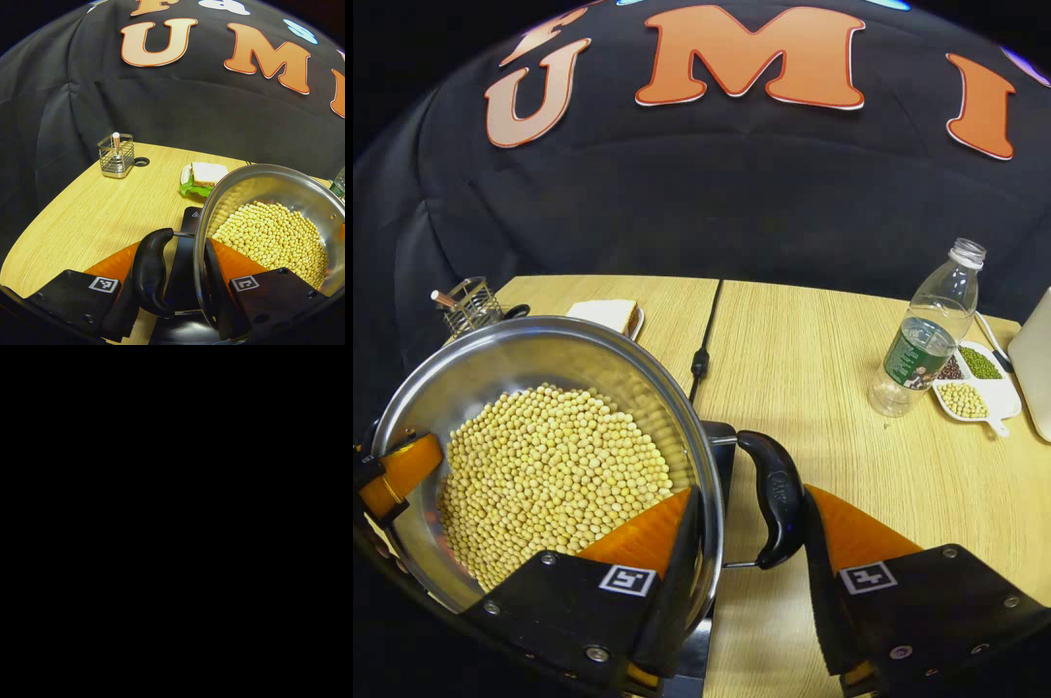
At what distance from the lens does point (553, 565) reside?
0.065 m

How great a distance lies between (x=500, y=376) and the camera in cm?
23.5

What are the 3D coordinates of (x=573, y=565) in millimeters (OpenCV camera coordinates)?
(-41, 70, 67)

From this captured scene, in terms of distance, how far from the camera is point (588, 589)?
0.057 m

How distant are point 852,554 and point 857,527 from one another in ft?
0.064

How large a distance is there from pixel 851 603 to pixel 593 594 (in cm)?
6.6

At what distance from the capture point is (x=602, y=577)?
0.063 m

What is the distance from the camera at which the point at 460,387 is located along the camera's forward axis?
218 millimetres

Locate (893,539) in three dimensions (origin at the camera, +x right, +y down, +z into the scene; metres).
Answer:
(0.064, 0.072, 0.075)

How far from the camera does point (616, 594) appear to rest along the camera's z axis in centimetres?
5.6

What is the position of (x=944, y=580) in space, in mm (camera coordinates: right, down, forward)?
(61, 66, 41)

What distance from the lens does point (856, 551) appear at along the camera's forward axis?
7.3 cm

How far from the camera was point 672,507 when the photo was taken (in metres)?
0.120

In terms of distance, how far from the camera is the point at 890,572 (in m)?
0.053

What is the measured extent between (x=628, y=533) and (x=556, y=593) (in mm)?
48
